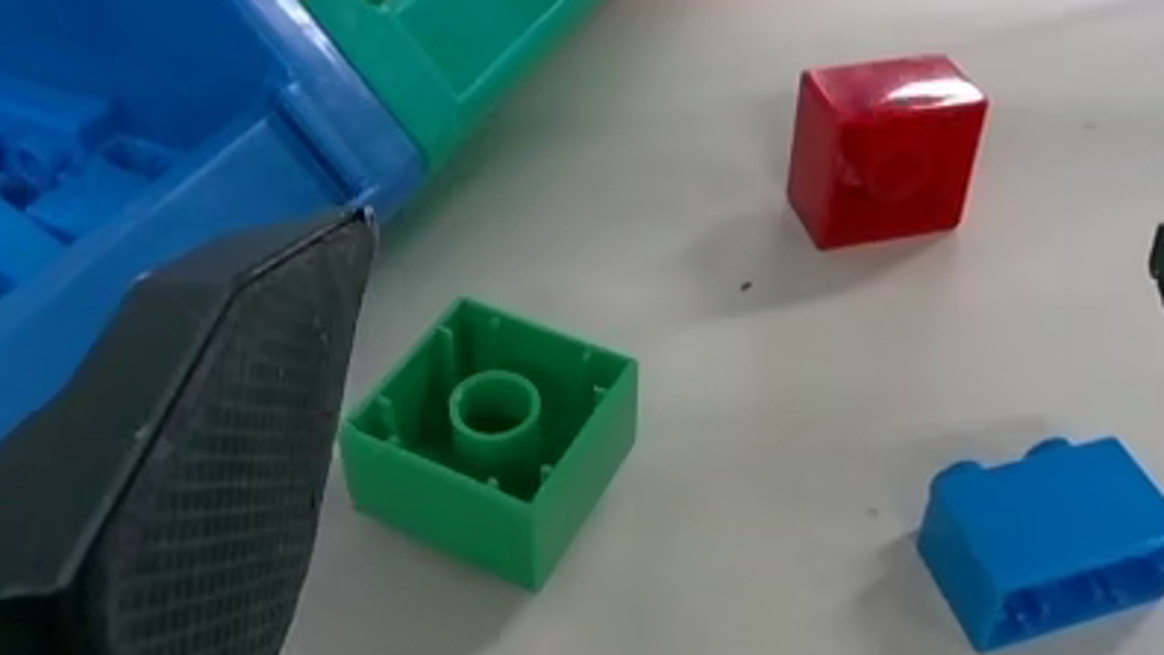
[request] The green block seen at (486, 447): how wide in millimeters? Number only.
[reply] 36
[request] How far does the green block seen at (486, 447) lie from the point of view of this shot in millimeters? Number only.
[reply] 165
